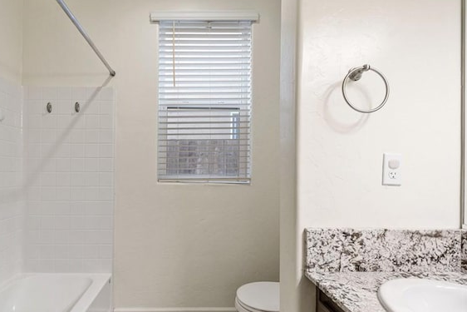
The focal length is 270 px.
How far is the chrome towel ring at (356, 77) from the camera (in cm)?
91.4
